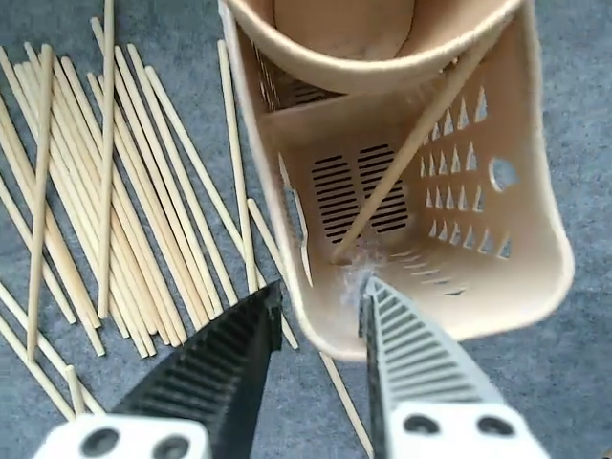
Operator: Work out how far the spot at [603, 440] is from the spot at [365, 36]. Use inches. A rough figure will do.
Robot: 12 in
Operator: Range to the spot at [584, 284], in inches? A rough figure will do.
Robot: 11 in from the camera.
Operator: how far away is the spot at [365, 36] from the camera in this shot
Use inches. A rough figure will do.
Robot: The depth is 10 in.
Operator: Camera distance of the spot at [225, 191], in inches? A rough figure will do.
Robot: Around 11 in.
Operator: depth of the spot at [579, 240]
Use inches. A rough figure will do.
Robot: 11 in from the camera.
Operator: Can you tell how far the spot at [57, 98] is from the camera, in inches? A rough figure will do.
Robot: 10 in.
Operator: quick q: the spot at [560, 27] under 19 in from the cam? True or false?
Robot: true
